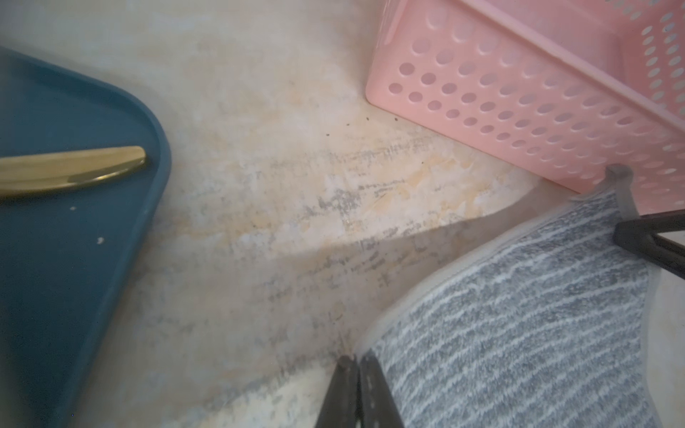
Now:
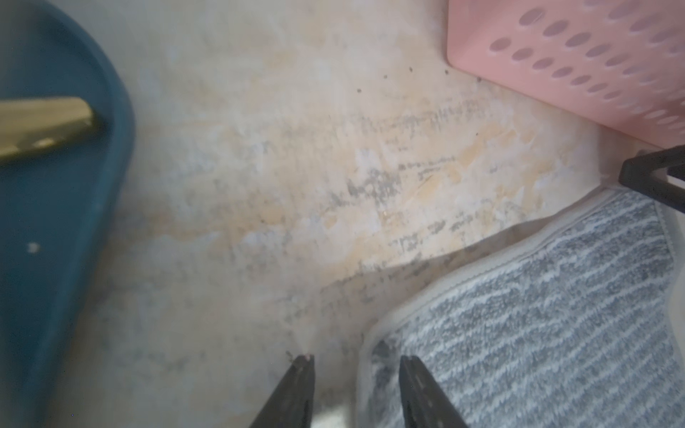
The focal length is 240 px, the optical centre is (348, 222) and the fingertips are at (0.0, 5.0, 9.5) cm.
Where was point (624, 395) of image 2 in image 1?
[573, 381]
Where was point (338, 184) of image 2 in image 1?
[311, 200]
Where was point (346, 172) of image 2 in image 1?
[317, 192]
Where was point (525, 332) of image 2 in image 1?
[477, 326]
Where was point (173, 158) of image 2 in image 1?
[194, 183]
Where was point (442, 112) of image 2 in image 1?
[393, 147]
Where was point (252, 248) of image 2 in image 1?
[246, 245]
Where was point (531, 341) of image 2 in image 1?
[481, 333]
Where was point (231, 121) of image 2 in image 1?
[234, 158]
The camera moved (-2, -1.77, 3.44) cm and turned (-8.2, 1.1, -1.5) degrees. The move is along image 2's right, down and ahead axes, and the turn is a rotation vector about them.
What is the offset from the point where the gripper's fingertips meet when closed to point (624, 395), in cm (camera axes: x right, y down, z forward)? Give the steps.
Same point in image 1: (573, 381)
Lens distortion: small
Without the rotation = (573, 381) rotated by (8.2, -1.1, 1.5) degrees = (544, 339)
Disparity in x = 544 − 624 = -80 px
Pixels from centre = 544 − 348 = 196 px
Depth = (focal length × move right − pixels from centre × move ahead) / disparity = (240 × (-2) − 196 × 3.44) / (-80) = (-480 − 674.24) / (-80) = -1154.24 / (-80) = 14.4 cm
Right of the camera ≈ 16.7 cm
Down from the camera ≈ 9.7 cm
Offset = (right, down, depth) − fingertips = (16.7, 9.7, 14.4) − (0.0, 5.0, 9.5) = (16.7, 4.7, 4.9) cm
Would closing now pinch that exact spot? no
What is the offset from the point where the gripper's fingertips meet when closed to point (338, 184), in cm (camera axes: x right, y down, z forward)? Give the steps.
Same point in image 1: (311, 200)
Lens distortion: small
Without the rotation = (311, 200) rotated by (8.2, -1.1, 1.5) degrees = (306, 163)
Disparity in x = 306 − 338 = -32 px
Pixels from centre = 306 − 348 = -42 px
Depth = (focal length × move right − pixels from centre × move ahead) / disparity = (240 × (-2) − (-42) × 3.44) / (-32) = (-480 − (-144.48)) / (-32) = -335.52 / (-32) = 10.5 cm
Right of the camera ≈ -0.4 cm
Down from the camera ≈ -1.5 cm
Offset = (right, down, depth) − fingertips = (-0.4, -1.5, 10.5) − (0.0, 5.0, 9.5) = (-0.4, -6.5, 1.0) cm
Would closing now pinch that exact spot? no
